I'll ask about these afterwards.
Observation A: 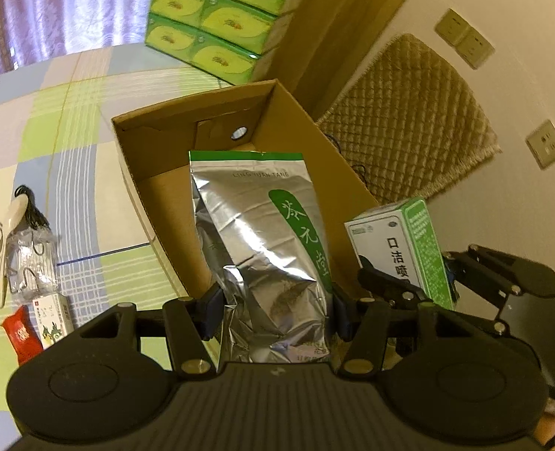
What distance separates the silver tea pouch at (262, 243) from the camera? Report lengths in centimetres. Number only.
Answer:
12.2
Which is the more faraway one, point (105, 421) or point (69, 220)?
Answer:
point (69, 220)
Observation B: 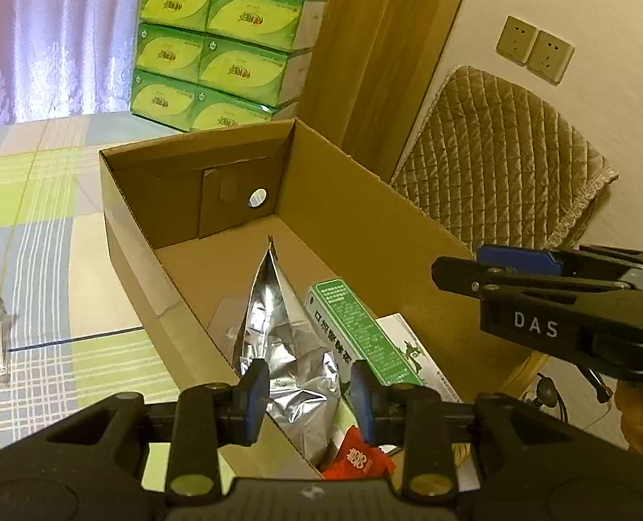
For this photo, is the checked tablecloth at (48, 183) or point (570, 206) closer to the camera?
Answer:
checked tablecloth at (48, 183)
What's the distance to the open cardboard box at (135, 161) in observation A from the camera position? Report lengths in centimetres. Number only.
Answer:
30.1
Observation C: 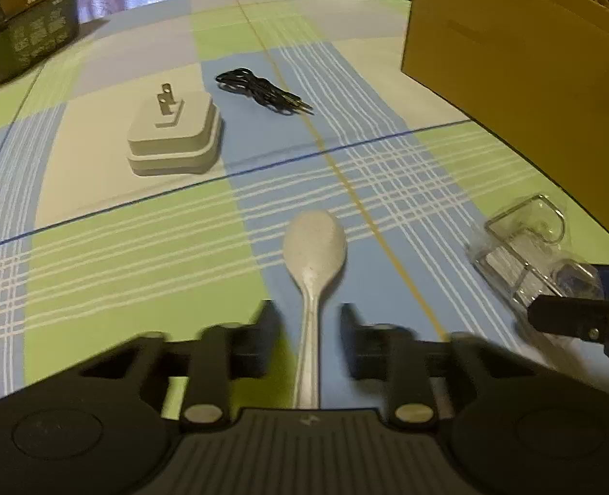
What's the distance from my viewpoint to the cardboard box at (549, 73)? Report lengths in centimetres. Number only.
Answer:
19.1
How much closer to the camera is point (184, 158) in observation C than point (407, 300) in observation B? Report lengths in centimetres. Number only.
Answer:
16.1
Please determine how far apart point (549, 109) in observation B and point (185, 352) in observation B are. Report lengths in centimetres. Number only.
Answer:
71.1
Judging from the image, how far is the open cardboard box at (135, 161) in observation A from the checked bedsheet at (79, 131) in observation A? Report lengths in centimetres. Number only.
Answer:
15.6
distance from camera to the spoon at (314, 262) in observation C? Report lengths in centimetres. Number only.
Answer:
17.3
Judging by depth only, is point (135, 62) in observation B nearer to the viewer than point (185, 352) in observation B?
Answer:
no
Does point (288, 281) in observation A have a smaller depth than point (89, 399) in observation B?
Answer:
yes
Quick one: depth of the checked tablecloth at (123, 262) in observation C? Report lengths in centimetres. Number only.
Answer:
19.0
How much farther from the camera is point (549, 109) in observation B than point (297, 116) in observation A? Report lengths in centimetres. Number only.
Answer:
29.5
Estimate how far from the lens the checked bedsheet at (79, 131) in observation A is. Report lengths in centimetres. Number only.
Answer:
33.6
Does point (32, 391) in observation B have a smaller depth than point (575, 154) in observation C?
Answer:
no
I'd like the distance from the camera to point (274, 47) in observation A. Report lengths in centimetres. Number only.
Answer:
44.4
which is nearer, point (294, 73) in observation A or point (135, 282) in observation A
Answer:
point (135, 282) in observation A
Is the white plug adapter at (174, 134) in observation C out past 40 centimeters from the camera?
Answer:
no
